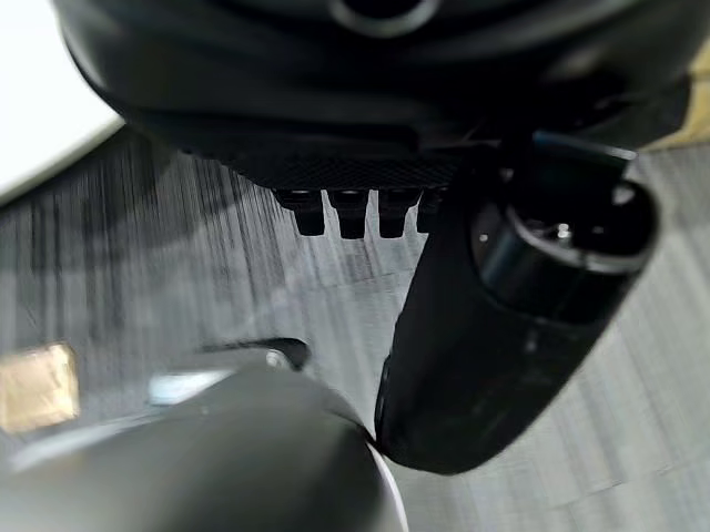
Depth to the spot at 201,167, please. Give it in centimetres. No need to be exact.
71 centimetres
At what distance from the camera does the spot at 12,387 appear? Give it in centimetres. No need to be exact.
55 centimetres
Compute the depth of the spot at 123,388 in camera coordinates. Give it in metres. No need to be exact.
0.58 metres
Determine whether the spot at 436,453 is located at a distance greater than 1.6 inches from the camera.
yes
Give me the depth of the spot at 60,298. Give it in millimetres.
602 millimetres
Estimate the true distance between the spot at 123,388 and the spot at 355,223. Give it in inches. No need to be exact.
25 inches
